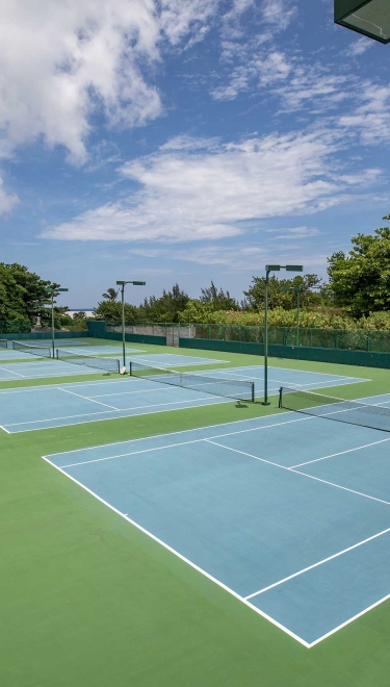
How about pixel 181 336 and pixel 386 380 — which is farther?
pixel 181 336

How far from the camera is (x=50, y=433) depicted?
45.0ft

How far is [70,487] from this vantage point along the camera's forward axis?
31.0 ft

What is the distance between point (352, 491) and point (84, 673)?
6027mm

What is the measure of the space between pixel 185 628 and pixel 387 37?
209 inches

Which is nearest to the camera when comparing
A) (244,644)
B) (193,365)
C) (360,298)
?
(244,644)

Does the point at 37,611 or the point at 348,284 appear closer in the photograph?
the point at 37,611

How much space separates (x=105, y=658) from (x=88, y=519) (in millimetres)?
3352

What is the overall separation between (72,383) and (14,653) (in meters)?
18.4

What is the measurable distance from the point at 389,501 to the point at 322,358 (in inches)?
936

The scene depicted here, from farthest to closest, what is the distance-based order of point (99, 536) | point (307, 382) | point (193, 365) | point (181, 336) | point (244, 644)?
point (181, 336) → point (193, 365) → point (307, 382) → point (99, 536) → point (244, 644)

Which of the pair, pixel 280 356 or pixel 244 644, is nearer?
pixel 244 644

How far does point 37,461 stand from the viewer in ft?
36.7

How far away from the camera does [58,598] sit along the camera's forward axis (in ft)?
19.1

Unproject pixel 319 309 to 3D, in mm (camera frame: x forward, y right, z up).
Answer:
(50688, 12444, 3370)

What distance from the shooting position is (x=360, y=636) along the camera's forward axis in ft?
16.7

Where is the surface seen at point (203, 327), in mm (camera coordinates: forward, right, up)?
(41719, 683, 1323)

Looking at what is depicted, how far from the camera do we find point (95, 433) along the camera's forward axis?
13.6 metres

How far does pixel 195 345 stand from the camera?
4225cm

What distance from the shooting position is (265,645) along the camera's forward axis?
16.2 ft

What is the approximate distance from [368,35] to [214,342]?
38.3 metres

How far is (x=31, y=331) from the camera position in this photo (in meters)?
58.4

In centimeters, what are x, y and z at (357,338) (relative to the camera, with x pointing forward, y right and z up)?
(3022, 964, 28)
